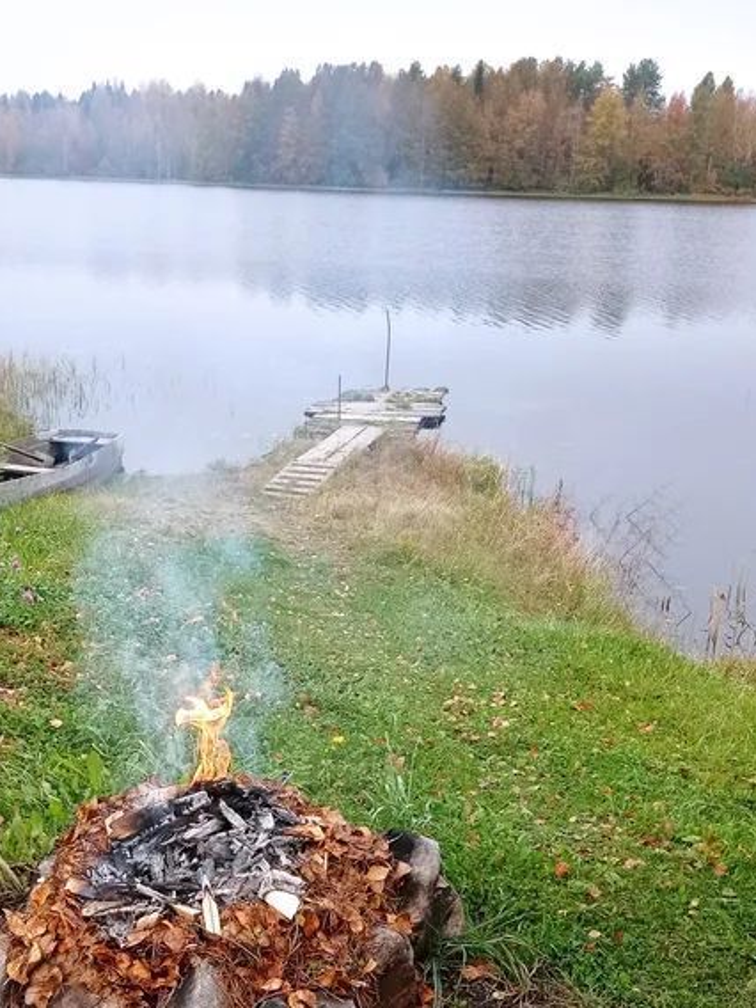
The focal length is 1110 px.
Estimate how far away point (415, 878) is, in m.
3.86
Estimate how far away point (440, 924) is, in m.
3.92
